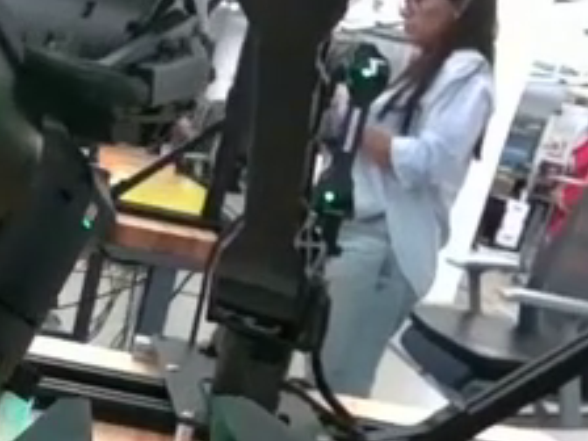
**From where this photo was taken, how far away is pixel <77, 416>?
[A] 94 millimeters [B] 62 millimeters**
A

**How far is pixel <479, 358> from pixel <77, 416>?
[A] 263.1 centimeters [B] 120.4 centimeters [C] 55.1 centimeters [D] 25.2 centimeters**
A

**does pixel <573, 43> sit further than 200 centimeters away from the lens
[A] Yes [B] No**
A

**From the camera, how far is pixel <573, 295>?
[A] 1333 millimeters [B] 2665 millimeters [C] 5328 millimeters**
B

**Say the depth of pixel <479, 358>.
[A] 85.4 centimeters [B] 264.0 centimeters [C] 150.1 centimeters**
B

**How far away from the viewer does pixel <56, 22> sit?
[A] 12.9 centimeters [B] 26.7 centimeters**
B

